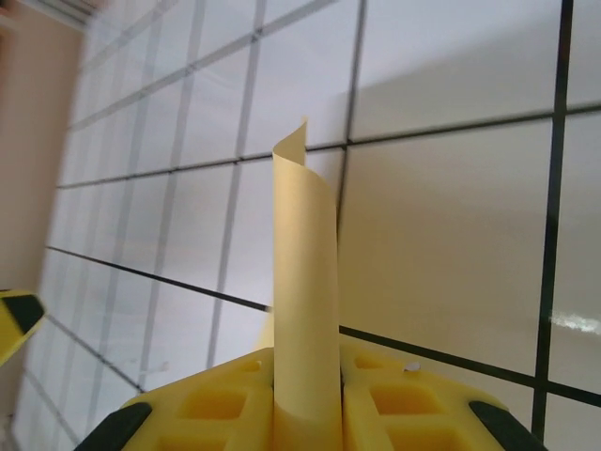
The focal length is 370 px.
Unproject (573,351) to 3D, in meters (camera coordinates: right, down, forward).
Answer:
(0.094, 0.042, 0.126)

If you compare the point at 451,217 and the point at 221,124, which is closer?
the point at 451,217

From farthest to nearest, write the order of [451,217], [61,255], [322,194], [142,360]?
[61,255] > [142,360] > [451,217] > [322,194]

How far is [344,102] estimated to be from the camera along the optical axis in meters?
0.213

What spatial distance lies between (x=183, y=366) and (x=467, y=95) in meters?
0.265

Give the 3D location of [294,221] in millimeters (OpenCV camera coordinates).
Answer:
(-1, -1, 67)

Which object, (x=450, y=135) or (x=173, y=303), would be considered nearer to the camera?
(x=450, y=135)

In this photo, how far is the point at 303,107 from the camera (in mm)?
235

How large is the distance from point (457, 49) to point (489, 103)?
0.034m

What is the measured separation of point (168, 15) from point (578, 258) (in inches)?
17.51

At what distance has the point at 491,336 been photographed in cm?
14.3

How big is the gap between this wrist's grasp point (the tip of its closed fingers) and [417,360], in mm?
88

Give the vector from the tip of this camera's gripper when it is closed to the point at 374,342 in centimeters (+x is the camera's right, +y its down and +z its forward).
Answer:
(3.4, 2.0, 8.5)

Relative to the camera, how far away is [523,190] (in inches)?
5.64

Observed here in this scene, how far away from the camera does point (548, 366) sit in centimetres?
13.0

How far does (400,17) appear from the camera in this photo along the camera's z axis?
0.194 metres

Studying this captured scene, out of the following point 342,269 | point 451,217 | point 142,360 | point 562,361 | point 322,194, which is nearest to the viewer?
point 322,194

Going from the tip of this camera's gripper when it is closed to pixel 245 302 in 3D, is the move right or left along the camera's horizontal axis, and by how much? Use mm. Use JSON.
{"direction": "left", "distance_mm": 38}

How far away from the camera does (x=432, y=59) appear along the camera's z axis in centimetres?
17.8

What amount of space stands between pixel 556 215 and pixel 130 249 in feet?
1.217

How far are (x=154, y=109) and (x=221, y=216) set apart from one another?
0.630 ft

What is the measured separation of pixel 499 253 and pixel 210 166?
0.738ft

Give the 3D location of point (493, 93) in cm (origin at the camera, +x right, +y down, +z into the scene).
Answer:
(8.2, -5.8, 15.6)

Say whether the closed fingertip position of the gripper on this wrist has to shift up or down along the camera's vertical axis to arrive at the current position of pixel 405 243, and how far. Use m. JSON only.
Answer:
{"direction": "up", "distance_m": 0.028}

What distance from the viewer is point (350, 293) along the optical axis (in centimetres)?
19.1

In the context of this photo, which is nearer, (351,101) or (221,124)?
(351,101)

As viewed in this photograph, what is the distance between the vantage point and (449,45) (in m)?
0.173
